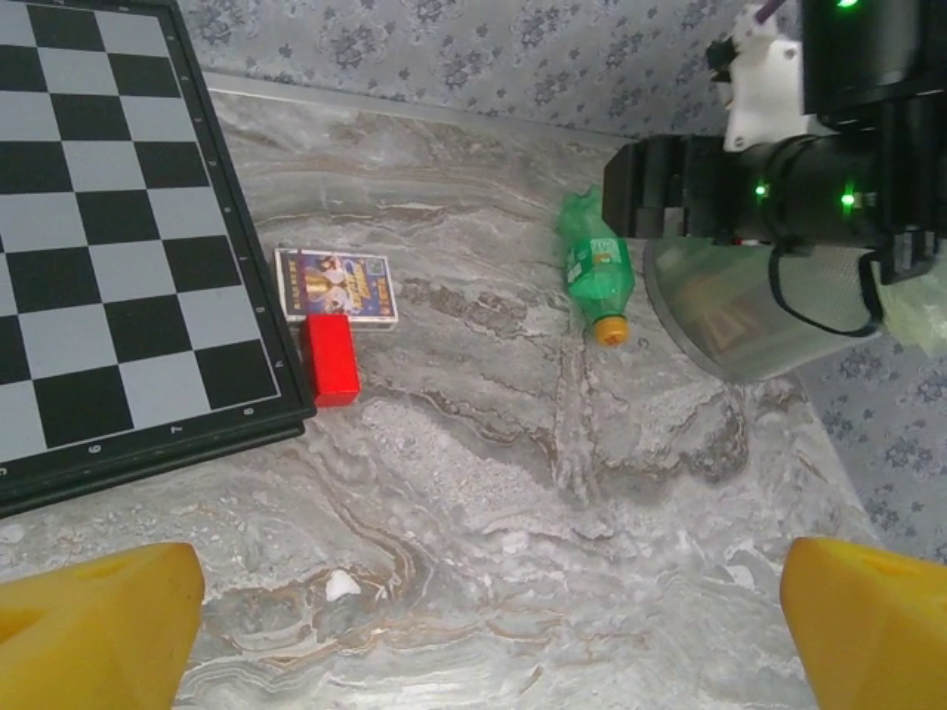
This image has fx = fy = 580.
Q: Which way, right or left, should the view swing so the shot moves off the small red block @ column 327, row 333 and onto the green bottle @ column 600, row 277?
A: right
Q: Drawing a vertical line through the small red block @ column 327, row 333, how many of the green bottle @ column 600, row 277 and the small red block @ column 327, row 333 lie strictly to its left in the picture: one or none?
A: none
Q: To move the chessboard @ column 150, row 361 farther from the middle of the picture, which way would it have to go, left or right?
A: left
